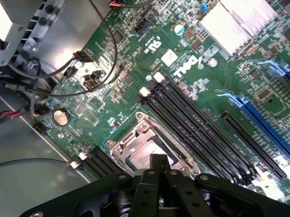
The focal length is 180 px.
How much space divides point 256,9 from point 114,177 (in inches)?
6.58

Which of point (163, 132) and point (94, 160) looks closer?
point (163, 132)

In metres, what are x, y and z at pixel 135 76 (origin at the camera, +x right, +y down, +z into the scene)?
(-0.010, -0.036, 0.191)

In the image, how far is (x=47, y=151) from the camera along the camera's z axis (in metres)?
0.23

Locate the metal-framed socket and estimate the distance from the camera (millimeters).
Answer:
(118, 146), 217 millimeters

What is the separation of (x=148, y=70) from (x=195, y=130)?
0.08m

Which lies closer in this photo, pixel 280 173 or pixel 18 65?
pixel 280 173

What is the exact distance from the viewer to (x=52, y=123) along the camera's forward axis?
0.771 ft

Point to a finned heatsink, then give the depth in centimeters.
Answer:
(235,22), 14.8 centimeters

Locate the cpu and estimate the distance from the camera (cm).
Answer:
(137, 158), 21.2 cm

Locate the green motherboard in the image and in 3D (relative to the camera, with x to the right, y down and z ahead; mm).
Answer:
[136,67], at (-9, -45, 187)

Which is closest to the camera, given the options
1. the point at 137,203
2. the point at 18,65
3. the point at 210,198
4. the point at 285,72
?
the point at 137,203

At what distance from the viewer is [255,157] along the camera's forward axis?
188 mm

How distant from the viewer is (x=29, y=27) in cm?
20.2

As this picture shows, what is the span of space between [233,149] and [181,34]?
0.422 feet

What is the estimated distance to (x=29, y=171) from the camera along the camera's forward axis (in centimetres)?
19.7

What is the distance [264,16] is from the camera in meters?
0.14

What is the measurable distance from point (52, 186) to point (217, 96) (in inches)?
8.17

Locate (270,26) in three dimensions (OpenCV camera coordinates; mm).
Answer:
(108, -73, 151)

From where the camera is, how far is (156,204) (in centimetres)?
7.5

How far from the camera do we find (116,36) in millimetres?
182
